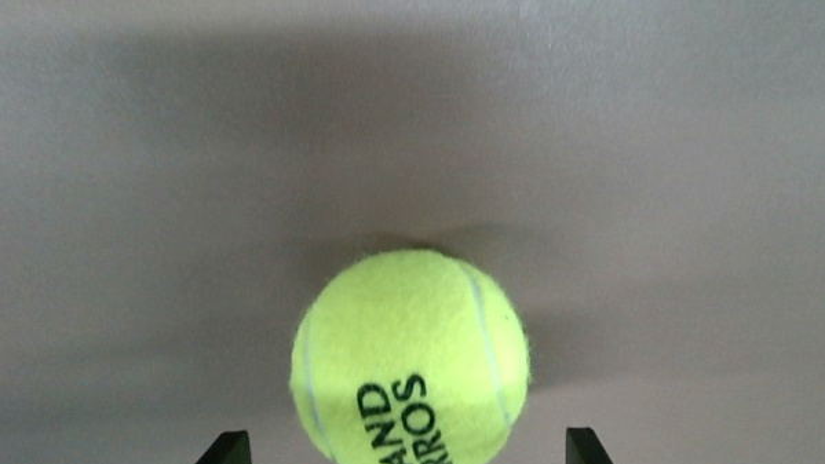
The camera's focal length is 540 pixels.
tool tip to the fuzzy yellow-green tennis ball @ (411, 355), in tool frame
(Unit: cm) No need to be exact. 0 right / 4 up / 3 back
